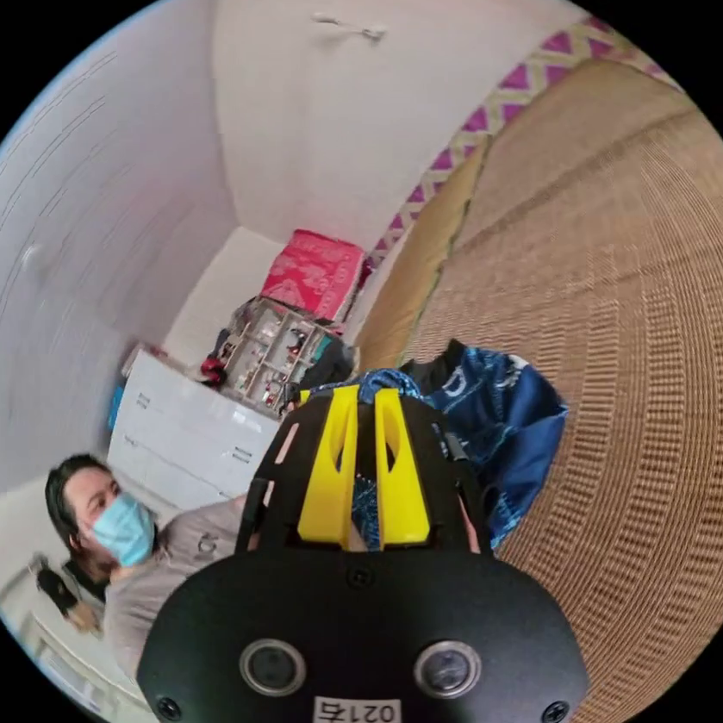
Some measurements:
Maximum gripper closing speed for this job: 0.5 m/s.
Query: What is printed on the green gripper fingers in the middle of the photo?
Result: The gripper fingers are yellow, not green, and no printing can be seen on them.
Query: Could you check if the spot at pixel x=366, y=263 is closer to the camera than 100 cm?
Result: no
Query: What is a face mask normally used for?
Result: It covers the nose and mouth to help limit the spread of germs or keep out dust.
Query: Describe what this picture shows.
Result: A fisheye view from a black gripper with yellow fingers shows dark blue patterned fabric on a brown woven mat, with a masked person, a divided tray of small items and a folded pinkish-red cloth nearby.
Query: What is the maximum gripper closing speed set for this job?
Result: 0.5 m/s
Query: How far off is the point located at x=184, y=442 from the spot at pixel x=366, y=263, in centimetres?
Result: 344
